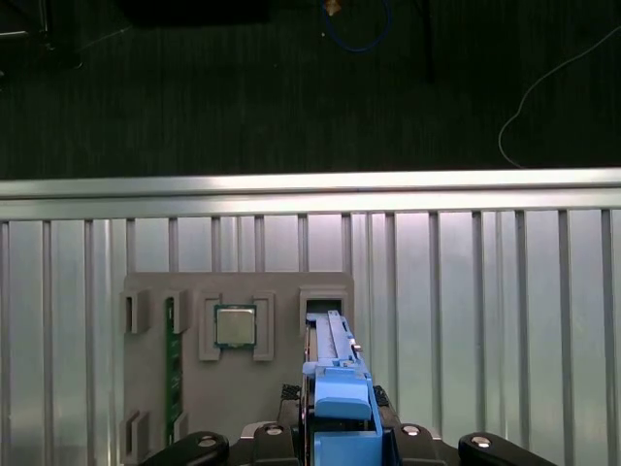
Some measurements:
<question>Find the depth of the spot at [121, 407]. Reply in plain English.</question>
<answer>Roughly 13.7 in from the viewpoint.</answer>
<question>Locate a green memory stick and estimate the distance from the camera (inches).</question>
<answer>[173, 369], 12.8 in</answer>
<question>Could you estimate how far the chip at pixel [235, 325] is from the camera? Reply in plain English.</question>
<answer>12.9 in, roughly.</answer>
<question>Report the depth value at the spot at [227, 158]. Reply in plain English.</question>
<answer>45.9 in from the camera.</answer>
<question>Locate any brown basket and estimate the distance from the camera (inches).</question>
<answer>I can't see the brown basket here.</answer>
<question>Work out how far the holder at pixel [209, 342] is from the camera's viewpoint. Reply in plain English.</question>
<answer>Looks like 13.1 in.</answer>
